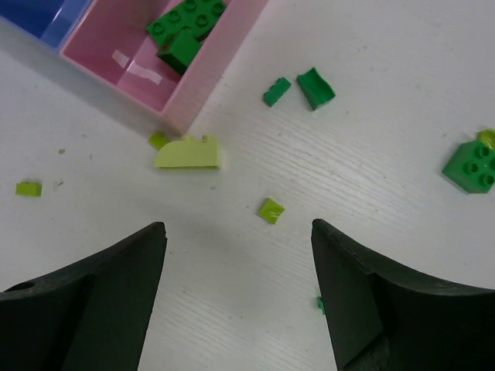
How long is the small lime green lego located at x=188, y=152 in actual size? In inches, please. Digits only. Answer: 1.8
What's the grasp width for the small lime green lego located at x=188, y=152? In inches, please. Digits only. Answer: 0.9
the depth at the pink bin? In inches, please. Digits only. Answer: 8.6
